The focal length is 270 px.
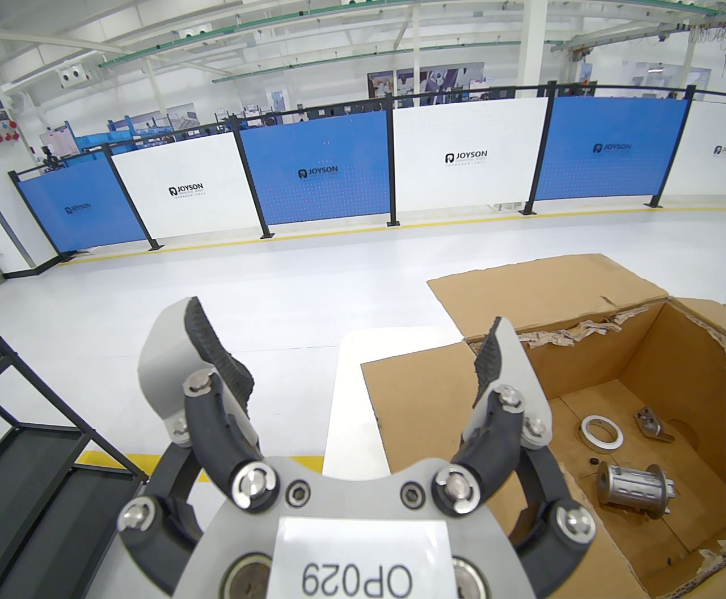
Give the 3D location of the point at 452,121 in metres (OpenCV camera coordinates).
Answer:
(0.896, -1.672, 2.381)

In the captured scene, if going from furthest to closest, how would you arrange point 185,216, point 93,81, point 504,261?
point 93,81
point 185,216
point 504,261

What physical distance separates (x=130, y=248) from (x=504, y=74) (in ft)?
36.486

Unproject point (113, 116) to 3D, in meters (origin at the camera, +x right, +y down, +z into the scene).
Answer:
(-7.183, -5.683, 7.440)

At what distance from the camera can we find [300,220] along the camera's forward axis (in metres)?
2.967

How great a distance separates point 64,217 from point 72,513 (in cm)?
367.5

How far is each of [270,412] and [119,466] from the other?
2.143ft

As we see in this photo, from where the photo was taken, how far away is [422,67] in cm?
806.2

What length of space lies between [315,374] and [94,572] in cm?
104.4

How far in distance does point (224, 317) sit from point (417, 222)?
7.182 feet

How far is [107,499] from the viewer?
916 mm

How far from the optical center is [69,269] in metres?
2.953

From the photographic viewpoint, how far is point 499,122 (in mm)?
2361

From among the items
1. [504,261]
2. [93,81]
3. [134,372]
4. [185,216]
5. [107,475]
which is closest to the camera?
[107,475]

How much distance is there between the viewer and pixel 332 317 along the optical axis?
1.755 metres

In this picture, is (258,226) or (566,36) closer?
(258,226)

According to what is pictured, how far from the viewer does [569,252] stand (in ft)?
7.104

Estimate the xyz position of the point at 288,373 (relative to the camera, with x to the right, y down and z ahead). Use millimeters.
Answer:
(-338, 347, 1409)

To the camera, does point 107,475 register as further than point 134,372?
No

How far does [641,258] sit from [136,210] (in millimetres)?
4891

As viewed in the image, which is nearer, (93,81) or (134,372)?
(134,372)

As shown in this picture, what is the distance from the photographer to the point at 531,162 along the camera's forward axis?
2.545 meters

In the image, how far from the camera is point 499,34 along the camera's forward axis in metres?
7.187
